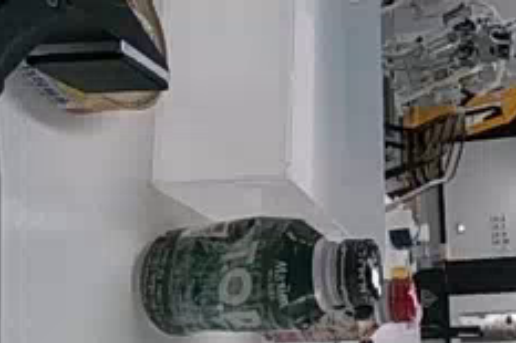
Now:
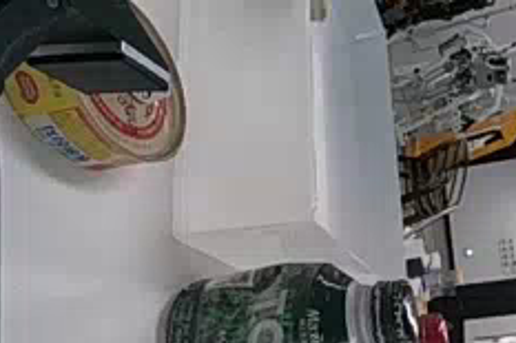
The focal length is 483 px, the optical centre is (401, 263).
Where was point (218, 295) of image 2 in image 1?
[193, 243]
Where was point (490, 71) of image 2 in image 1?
[493, 45]
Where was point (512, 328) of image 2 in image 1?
[499, 306]
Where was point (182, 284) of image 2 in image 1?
[159, 231]
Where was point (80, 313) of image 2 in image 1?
[58, 249]
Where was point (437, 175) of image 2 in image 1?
[432, 148]
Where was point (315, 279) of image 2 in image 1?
[285, 233]
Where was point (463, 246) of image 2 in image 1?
[456, 221]
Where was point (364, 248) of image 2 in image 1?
[345, 213]
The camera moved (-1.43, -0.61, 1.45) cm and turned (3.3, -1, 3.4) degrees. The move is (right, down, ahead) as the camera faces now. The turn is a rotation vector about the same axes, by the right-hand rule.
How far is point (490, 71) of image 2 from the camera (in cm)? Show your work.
Match in image 1: (493, 45)
Lens distortion: small
Corrected for the turn = (493, 45) rotated by (-3.3, 1, -3.4) degrees = (487, 72)
Disparity in x = 487 - 490 = -3 px, too small to triangulate
Depth ≈ 386.6 cm
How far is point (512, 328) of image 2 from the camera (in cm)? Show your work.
Match in image 1: (499, 306)
Lens distortion: small
Corrected for the turn = (499, 306) rotated by (-3.3, 1, -3.4) degrees = (512, 328)
Disparity in x = 512 - 512 = 0 px, too small to triangulate
Depth ≈ 892.9 cm
